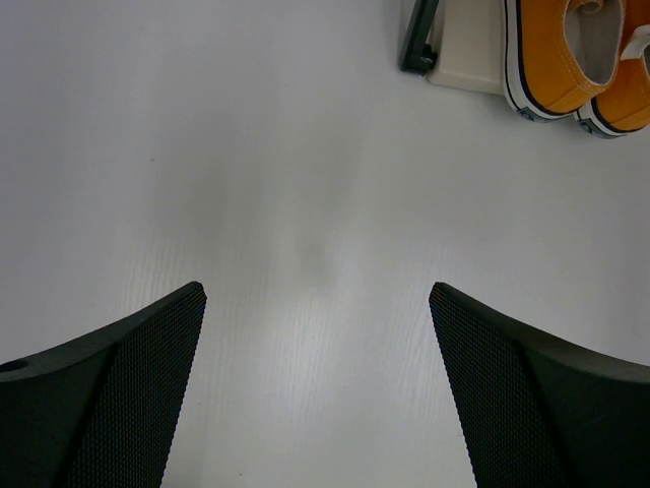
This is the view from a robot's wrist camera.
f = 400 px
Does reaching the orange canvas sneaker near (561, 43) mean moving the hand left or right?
right
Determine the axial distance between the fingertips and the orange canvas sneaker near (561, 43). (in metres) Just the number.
0.212
